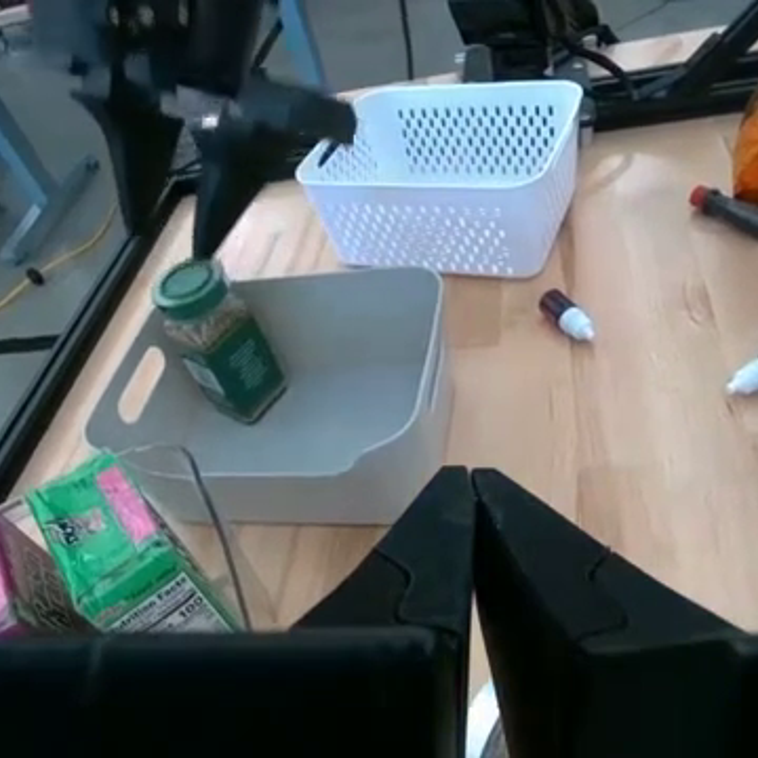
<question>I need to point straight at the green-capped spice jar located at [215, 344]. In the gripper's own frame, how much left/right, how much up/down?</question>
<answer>left 129 millimeters, then down 63 millimeters</answer>
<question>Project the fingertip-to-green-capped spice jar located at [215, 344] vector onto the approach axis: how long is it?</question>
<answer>301 millimeters</answer>
